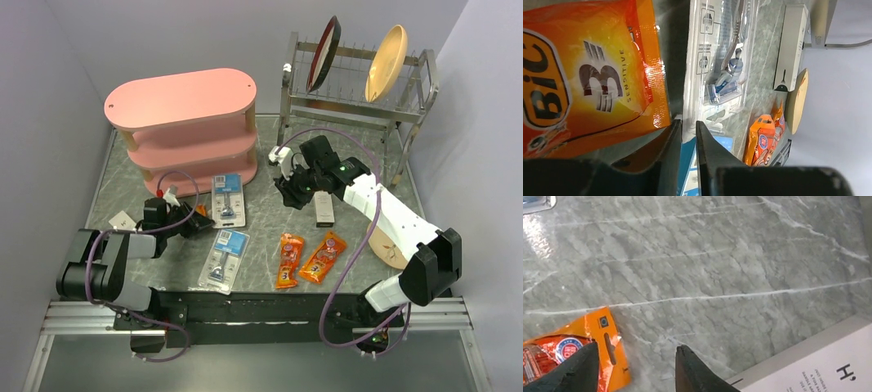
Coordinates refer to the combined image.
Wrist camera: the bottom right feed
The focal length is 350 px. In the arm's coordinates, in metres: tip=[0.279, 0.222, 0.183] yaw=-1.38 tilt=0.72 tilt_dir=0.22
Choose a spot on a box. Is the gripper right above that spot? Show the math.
Box: at (817, 373)
Where the gripper would land: (648, 300)
Offset right in the picture ≈ 0.145 m
Offset up in the picture ≈ -0.058 m
Picture right, in the arm's axes = (cos(yaw), sin(yaw)) = (cos(-1.38), sin(-1.38)) = (0.190, -0.982)
Picture up, in the arm's axes = (-sin(yaw), cos(yaw)) = (0.982, 0.190)
Move = offset right × picture right + offset up × picture up = 0.145 × (0.190, -0.982) + (-0.058) × (0.982, 0.190) = (-0.029, -0.153) m
Target = tip + move = (0.279, 0.222) + (-0.029, -0.153) = (0.250, 0.069) m
Length of the move = √((-0.029)² + (-0.153)²) = 0.156 m
Lined up (within 0.02 m)? 0.156 ≥ 0.02, so no
